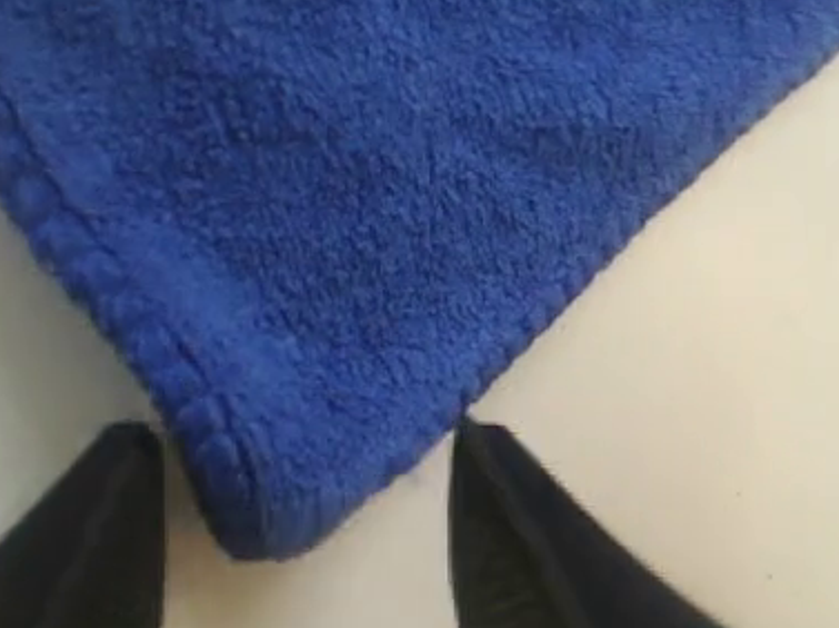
Q: how much sideways and how much vertical for the gripper to target the blue towel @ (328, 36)
[cm] Answer in JSON. Use signs: + is right and up.
A: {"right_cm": 0.3, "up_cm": 4.6}
Q: Is the blue towel still farther away than 4.9 cm along the line the tool tip is pointing? Answer in JSON.
A: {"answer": false}
